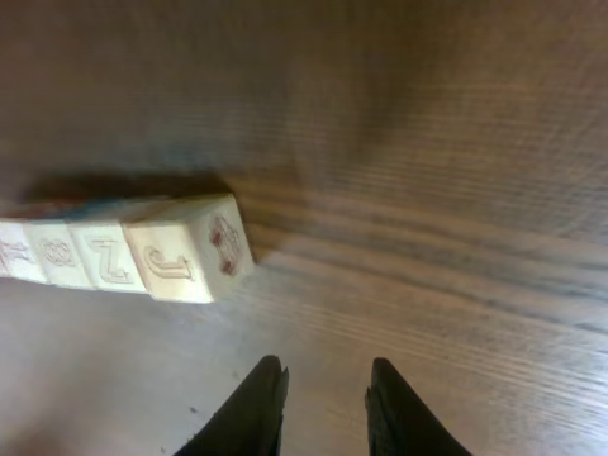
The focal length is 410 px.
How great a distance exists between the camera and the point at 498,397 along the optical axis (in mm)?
140

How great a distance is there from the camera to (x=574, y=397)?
0.127 metres

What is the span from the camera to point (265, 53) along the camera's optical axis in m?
0.133

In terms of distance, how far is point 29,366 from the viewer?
31.1 centimetres

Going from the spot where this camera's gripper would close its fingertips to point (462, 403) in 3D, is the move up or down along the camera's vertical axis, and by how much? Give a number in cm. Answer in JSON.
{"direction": "down", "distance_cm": 3.0}

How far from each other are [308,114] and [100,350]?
0.673 feet

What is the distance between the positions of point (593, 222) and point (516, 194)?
0.021 meters

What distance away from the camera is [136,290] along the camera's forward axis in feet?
0.529

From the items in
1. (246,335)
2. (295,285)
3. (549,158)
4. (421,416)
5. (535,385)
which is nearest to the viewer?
(421,416)

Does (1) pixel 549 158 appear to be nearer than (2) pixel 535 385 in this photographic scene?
Yes

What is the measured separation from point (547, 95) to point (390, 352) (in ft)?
0.331

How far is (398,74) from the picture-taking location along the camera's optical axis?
116 millimetres

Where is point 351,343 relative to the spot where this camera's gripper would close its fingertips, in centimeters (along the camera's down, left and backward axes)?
(1.1, -1.5, -6.6)

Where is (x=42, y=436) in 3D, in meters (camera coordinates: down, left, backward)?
(0.176, 0.220, -0.355)

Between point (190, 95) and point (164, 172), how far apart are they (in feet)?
0.121

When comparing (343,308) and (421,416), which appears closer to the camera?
(421,416)

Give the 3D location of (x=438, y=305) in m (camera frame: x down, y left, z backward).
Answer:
(0.026, -0.046, -0.137)

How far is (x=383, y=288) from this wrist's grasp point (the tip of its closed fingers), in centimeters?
5.7

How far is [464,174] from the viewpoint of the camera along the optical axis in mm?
118

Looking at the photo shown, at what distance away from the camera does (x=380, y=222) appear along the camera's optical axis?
13.6cm

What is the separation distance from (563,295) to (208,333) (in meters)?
0.150

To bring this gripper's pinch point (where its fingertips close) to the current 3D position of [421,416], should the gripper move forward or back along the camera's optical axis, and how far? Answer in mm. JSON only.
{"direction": "back", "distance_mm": 30}

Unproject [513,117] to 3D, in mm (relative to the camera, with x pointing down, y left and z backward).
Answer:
(-30, -56, -106)

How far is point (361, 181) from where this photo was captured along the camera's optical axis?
0.438ft

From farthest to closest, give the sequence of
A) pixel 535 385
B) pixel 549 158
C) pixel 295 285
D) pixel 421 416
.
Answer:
pixel 295 285 > pixel 535 385 > pixel 549 158 > pixel 421 416
